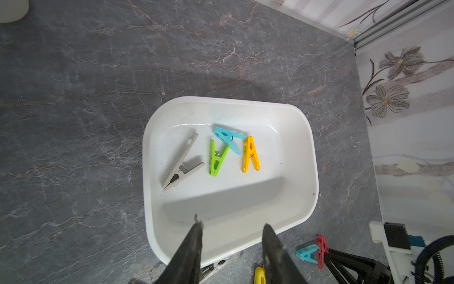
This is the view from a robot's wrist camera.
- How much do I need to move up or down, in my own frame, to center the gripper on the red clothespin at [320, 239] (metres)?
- Down by 0.232m
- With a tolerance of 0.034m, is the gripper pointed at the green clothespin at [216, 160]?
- No
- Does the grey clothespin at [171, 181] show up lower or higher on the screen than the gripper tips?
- Higher
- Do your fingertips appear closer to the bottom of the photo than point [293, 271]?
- No
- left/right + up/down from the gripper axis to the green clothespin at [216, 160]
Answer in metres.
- Left by 0.020m / down by 0.043m
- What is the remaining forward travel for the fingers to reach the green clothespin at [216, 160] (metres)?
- 0.135m
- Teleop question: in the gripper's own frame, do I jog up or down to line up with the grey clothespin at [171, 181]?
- Down
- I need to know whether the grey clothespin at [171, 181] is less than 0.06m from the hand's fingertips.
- No
